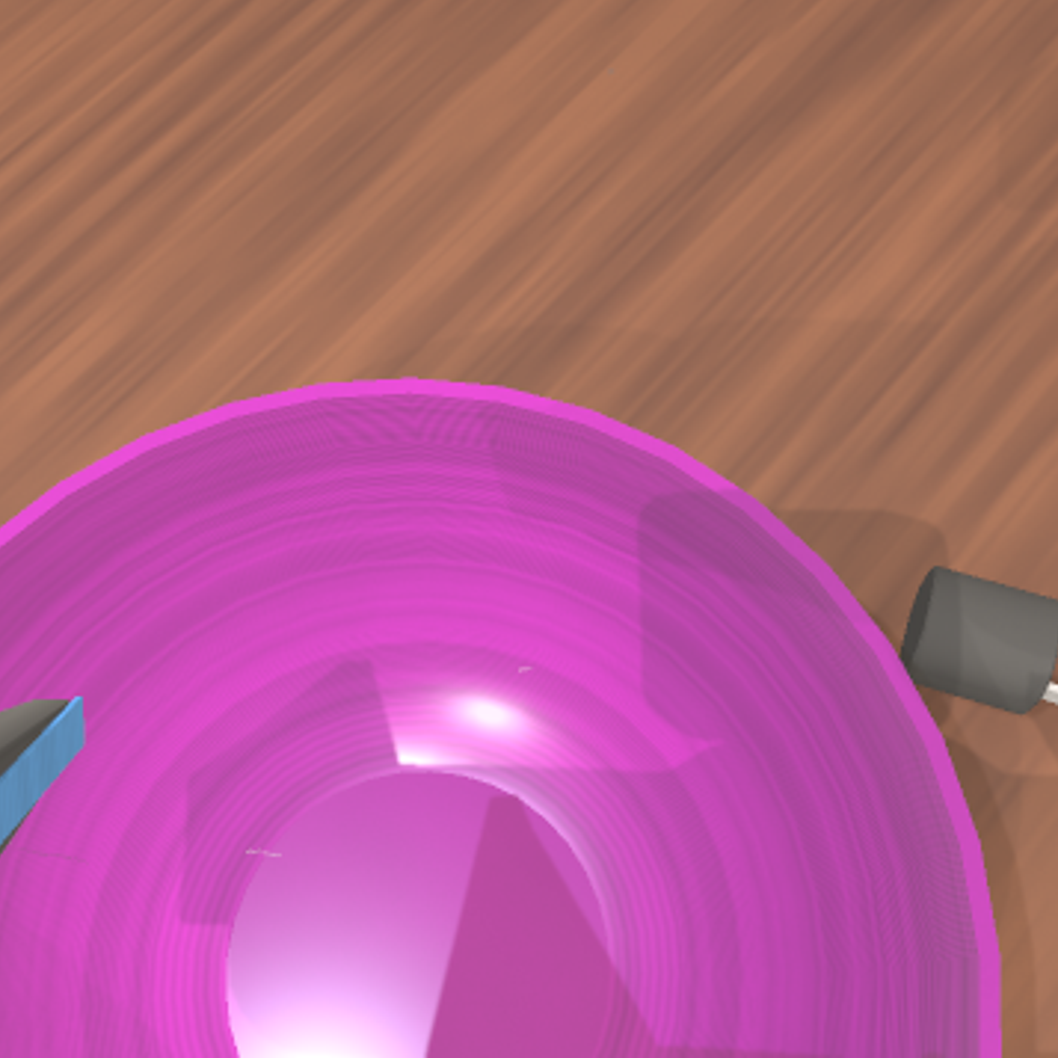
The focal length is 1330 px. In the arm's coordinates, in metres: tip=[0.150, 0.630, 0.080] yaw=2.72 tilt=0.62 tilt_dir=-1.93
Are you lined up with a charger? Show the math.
Charger: at (1000, 644)
Spot straight below the gripper: (612, 899)
Offset right in the image ≈ 0.074 m
Offset up in the image ≈ 0.045 m
Image right, in the arm's axes = (cos(yaw), sin(yaw)) = (cos(2.72), sin(2.72)) = (-0.912, 0.409)
Image up, in the arm's axes = (-sin(yaw), cos(yaw)) = (-0.409, -0.912)
Move = offset right * image right + offset up * image up = 0.074 * (-0.912, 0.409) + 0.045 * (-0.409, -0.912) = (-0.086, -0.011) m
Target = tip + move = (0.150, 0.630) + (-0.086, -0.011) = (0.064, 0.619) m
Distance to move = sqrt((-0.086)^2 + (-0.011)^2) = 0.087 m
Lined up (within 0.02 m)? 0.087 >= 0.02, so no
